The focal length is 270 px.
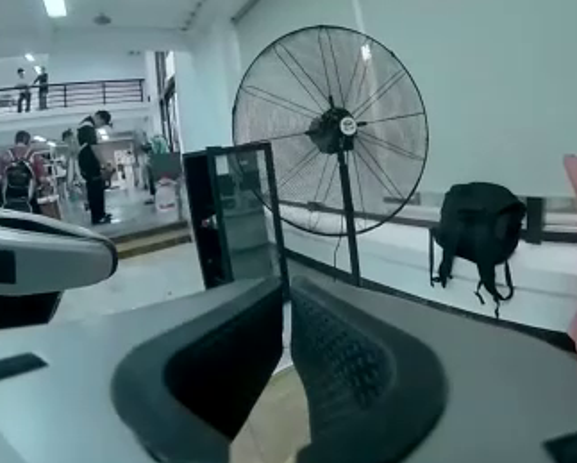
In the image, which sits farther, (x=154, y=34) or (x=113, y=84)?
(x=113, y=84)

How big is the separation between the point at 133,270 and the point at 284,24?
2.825 meters

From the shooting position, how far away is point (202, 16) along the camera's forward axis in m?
2.632

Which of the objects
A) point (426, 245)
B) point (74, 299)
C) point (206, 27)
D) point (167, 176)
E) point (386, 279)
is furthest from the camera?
point (167, 176)

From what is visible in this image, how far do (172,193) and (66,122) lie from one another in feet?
8.312

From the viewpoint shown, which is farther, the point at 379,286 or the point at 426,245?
the point at 379,286

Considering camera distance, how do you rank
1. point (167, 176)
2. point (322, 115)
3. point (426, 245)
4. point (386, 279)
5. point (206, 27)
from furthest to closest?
point (167, 176)
point (206, 27)
point (386, 279)
point (426, 245)
point (322, 115)

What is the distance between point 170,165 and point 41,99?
2710 millimetres

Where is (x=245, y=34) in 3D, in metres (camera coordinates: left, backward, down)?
(0.488, -2.391, -2.100)

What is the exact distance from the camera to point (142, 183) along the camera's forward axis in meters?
4.134

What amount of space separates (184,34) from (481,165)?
13.388 ft

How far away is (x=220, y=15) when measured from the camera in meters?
2.410

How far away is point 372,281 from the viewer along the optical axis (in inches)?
68.45

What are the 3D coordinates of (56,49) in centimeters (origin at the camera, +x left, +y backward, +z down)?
(302.7, -225.5, -205.8)

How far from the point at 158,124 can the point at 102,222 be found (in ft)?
6.283

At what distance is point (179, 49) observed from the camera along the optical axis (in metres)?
3.172

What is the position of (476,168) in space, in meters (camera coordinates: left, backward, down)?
(-0.941, -1.172, -0.261)

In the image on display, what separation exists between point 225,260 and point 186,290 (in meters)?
0.758

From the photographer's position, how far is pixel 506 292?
1050 mm

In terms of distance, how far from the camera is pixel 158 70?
148.26 inches

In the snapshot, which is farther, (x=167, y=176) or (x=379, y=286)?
(x=167, y=176)

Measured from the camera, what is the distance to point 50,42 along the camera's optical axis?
7.126ft

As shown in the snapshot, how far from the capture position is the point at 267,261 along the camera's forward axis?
6.382 feet
